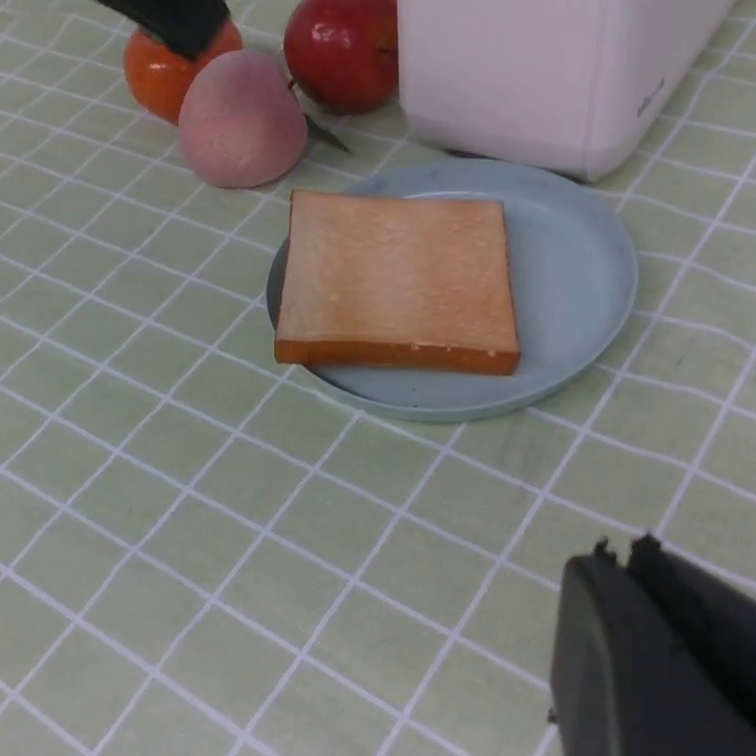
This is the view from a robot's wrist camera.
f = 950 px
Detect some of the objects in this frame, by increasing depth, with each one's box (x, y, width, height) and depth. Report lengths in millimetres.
bread slice: [274, 190, 246, 186], 475 mm
white toaster: [398, 0, 337, 182], 481 mm
gray plate: [266, 159, 372, 263], 498 mm
pink peach: [178, 49, 130, 139], 561 mm
red apple: [284, 0, 114, 114], 589 mm

